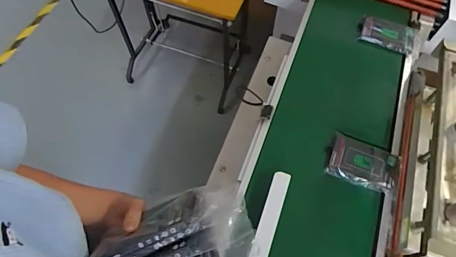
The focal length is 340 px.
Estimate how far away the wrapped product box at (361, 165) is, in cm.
72.5
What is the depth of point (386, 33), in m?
0.890
